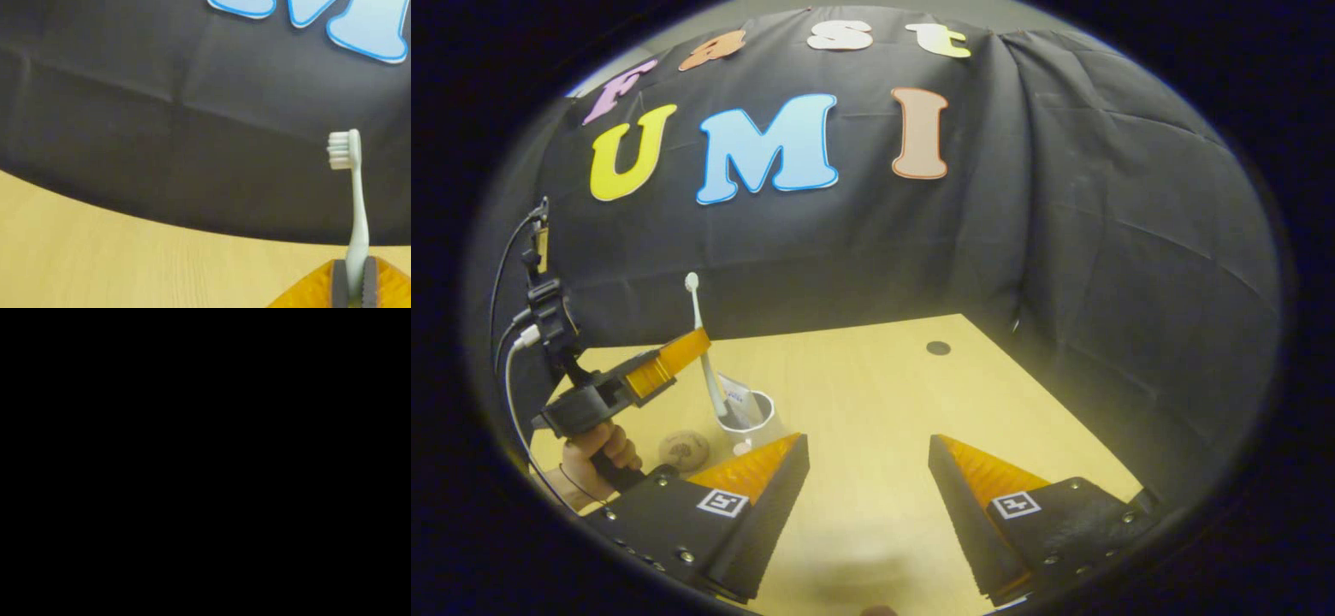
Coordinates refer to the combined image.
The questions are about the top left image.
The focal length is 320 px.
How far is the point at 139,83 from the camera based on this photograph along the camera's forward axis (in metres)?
0.554

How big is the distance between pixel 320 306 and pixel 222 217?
546 mm

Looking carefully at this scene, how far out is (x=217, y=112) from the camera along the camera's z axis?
56.7 cm

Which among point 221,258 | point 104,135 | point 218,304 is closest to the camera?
point 218,304

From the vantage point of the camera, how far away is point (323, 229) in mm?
641

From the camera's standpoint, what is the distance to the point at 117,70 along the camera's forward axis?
54.6 cm

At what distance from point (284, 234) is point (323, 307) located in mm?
586

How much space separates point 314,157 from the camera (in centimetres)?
58.5

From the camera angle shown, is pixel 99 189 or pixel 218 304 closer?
pixel 218 304

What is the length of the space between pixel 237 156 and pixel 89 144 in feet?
0.975

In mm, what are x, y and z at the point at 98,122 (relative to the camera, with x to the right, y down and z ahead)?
(-212, -58, 572)

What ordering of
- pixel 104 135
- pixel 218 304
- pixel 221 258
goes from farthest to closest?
pixel 104 135 → pixel 221 258 → pixel 218 304

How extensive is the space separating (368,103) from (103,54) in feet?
1.749

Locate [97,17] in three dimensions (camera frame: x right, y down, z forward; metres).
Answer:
(-0.235, -0.263, 0.517)

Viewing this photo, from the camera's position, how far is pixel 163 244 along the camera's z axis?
482 millimetres

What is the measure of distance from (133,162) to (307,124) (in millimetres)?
348

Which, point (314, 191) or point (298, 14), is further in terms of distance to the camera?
point (314, 191)

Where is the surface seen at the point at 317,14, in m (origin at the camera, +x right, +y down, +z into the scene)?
(0.187, -0.293, 0.493)

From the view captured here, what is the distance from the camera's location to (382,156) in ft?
1.865

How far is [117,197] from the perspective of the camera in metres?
0.619

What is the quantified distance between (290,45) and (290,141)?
208 millimetres

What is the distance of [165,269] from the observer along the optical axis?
0.423 m

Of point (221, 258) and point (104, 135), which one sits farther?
point (104, 135)
